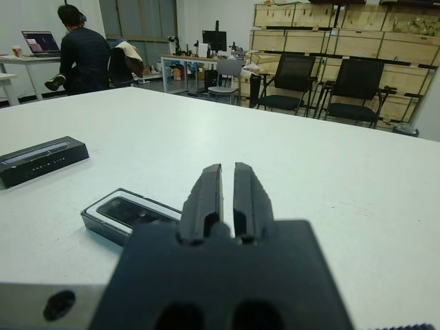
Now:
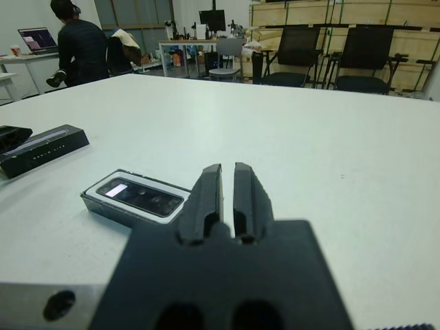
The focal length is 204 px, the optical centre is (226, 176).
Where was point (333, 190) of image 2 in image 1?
[322, 222]
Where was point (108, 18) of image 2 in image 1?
[113, 28]
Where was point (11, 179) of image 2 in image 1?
[7, 189]
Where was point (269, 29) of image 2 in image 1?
[267, 54]
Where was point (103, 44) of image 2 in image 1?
[106, 53]
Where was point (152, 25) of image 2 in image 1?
[155, 38]
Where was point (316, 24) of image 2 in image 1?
[312, 53]
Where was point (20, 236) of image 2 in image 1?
[16, 251]
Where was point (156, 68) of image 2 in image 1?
[156, 80]
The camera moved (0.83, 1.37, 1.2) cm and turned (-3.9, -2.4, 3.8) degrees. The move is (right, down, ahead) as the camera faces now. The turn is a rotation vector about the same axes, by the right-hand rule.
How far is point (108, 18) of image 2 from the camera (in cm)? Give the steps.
In image 1: (113, 28)
Lens distortion: small
Corrected for the turn = (113, 28) rotated by (3.9, 2.4, -3.8) degrees = (108, 18)
Disparity in x = 108 − 108 = 0 px, too small to triangulate
Depth by eye ≈ 379.4 cm
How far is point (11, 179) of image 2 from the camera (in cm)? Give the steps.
In image 1: (7, 189)
Lens distortion: too large to triangulate
Depth by eye ≈ 25.8 cm
